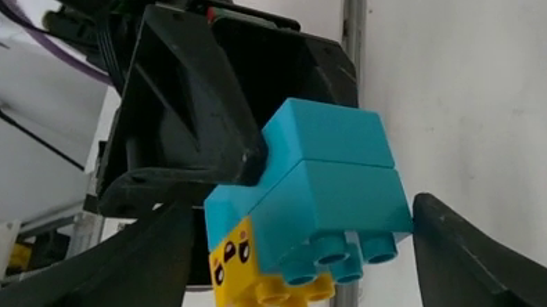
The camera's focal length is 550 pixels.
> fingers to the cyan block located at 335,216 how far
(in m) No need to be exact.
0.02 m.
